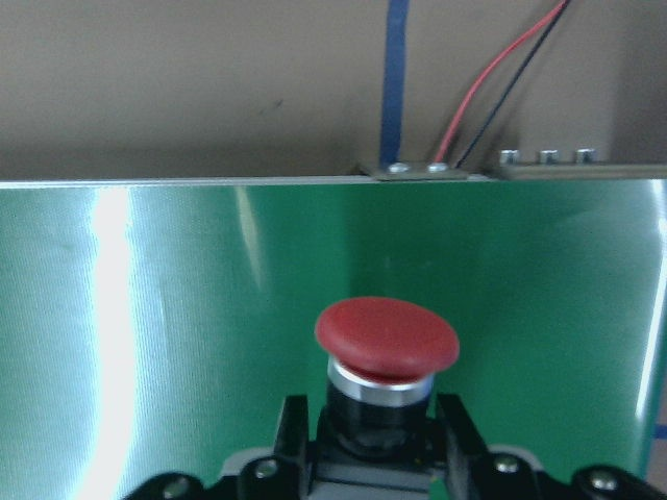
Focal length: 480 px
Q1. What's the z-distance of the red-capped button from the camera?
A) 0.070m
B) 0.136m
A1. B) 0.136m

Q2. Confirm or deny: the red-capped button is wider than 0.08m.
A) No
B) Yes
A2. A) No

